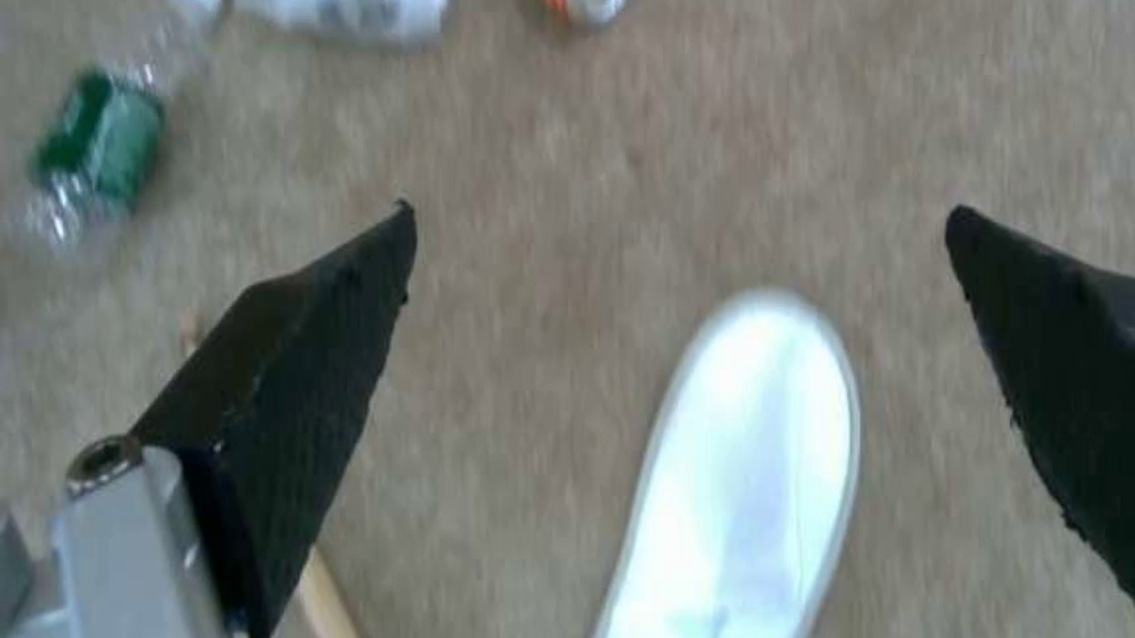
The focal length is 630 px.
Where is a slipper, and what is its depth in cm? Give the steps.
Position in the image: (743, 504)
Edge pixels: (646, 457), (850, 515)
Apparent size = sqrt((850 - 646)^2 + (515 - 457)^2) = 212 px
Actual size: about 11.7 cm
Depth = focal length * actual size / apparent size = 630 * 11.7 / 212 = 34.8 cm
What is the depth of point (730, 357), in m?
0.359
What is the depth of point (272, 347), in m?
0.080
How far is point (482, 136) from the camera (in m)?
0.433
